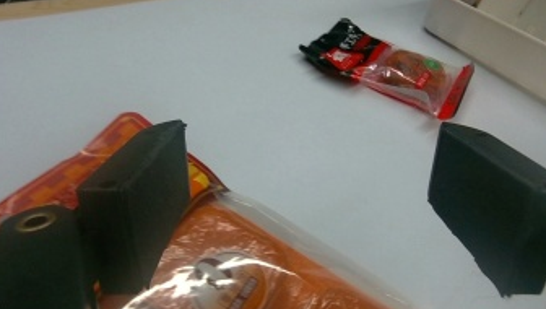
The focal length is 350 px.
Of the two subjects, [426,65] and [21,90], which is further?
[426,65]

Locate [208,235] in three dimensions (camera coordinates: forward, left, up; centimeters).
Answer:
(18.0, 3.2, -4.1)

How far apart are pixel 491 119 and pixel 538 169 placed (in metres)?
0.280

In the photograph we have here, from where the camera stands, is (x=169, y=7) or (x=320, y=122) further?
(x=169, y=7)

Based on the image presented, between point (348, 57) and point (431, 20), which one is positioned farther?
point (431, 20)

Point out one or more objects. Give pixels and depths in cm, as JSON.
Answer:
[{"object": "bin", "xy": [530, 52], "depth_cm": 33.0}, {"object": "large orange snack bag", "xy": [270, 304], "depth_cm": 15.8}]

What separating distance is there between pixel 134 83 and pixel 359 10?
297 millimetres

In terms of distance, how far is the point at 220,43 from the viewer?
1.131 feet

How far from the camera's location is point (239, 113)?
27.7 centimetres

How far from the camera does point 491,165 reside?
7.9 cm

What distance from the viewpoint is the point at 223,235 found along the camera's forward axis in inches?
7.12

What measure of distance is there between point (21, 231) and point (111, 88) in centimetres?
23.3

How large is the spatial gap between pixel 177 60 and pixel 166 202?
25.1cm

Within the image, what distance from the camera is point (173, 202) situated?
9.3cm

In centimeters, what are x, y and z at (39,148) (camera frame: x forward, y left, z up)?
(22.8, 14.7, 0.4)

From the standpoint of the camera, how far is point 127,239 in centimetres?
7.3

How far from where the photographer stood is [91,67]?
0.960ft

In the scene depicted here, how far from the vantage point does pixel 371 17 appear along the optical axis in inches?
17.03
